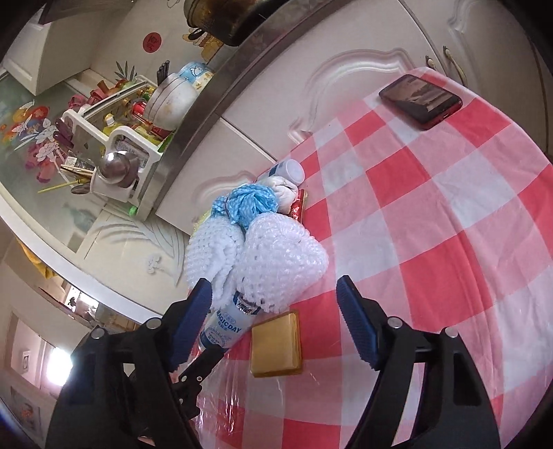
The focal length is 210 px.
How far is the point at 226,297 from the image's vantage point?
7.34 inches

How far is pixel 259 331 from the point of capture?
19.7 cm

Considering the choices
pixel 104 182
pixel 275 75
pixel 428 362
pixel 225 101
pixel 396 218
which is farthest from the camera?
pixel 104 182

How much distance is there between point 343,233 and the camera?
0.194 meters

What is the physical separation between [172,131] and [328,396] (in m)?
0.539

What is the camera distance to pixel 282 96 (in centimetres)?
32.8

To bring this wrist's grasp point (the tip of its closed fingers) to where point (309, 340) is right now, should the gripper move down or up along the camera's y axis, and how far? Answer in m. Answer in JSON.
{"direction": "down", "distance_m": 0.061}

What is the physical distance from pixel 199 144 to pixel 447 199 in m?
0.443

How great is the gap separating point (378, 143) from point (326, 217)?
10.9cm

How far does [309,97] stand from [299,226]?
0.276 meters

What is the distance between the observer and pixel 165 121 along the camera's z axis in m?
0.378

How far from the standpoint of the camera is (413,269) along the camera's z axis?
122 mm

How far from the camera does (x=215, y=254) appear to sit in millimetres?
188

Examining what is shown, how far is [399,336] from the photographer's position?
6.2cm

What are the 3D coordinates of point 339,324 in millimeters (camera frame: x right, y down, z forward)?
(51, 78, 146)

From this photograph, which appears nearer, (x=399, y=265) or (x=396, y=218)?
(x=399, y=265)

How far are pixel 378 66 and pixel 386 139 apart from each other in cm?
18.9

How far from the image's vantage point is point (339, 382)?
0.381ft

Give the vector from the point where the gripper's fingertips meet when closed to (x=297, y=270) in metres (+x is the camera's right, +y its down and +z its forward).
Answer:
(0.016, -0.004, 0.021)

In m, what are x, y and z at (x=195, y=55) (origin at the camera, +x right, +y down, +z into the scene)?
(-0.330, -0.711, 0.630)

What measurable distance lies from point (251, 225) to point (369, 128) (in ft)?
0.675

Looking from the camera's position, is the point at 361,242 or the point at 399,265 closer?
the point at 399,265

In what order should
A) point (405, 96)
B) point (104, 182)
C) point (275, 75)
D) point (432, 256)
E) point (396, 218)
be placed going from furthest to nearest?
point (104, 182), point (275, 75), point (405, 96), point (396, 218), point (432, 256)

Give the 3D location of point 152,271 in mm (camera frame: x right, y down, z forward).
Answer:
(-394, 151, 599)

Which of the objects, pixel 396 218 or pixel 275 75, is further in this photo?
pixel 275 75

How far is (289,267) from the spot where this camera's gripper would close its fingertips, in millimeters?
22

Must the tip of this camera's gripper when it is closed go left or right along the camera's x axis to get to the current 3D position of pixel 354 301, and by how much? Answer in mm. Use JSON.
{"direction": "right", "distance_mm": 37}
